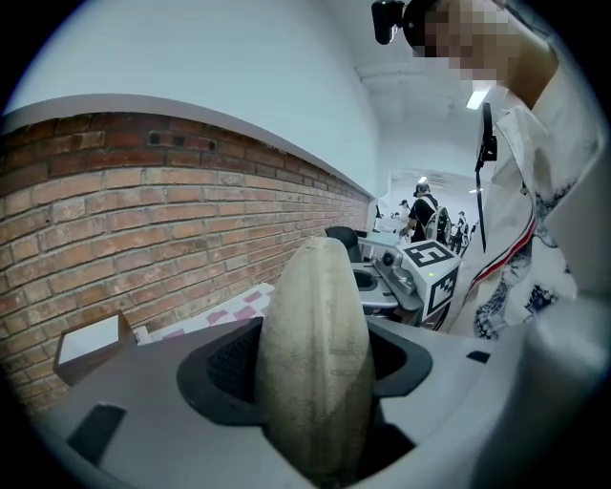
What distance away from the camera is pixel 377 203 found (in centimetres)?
259.2

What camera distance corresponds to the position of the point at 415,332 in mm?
64

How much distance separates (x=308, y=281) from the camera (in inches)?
3.58

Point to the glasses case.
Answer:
(314, 314)

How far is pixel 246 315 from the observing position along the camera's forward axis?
510mm

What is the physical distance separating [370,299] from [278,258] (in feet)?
2.334

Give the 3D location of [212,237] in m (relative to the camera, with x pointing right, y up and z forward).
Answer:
(-0.347, 0.039, 0.485)

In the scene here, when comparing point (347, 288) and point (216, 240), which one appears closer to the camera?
point (347, 288)

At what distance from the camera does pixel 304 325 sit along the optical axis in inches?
2.94

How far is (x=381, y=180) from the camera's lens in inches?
99.73

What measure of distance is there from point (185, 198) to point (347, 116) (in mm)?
1251

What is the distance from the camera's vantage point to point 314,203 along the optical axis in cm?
103.7

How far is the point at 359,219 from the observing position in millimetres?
2258

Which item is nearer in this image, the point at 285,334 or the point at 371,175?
the point at 285,334

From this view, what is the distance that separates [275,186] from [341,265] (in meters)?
0.697

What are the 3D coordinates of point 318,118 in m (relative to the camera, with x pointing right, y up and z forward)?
(0.071, 0.693, 0.620)

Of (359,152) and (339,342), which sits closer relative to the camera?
(339,342)

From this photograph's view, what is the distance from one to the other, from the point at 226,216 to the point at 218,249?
135 millimetres
